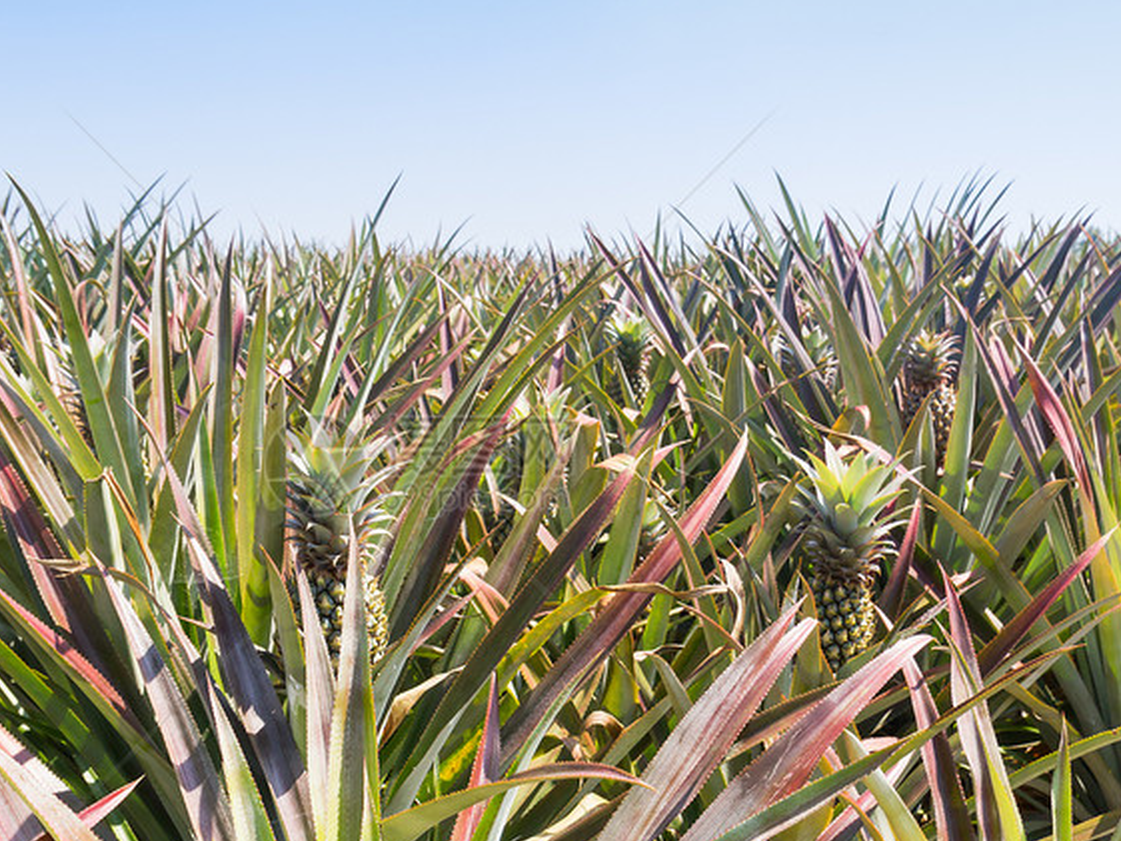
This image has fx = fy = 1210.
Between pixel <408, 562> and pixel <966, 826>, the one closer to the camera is pixel <966, 826>.
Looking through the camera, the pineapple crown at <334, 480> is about 3.8 feet away.
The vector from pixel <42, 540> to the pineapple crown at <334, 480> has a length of 1.1 feet.
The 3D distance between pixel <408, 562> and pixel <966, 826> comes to 1.9 feet.
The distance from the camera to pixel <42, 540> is 4.2 feet.
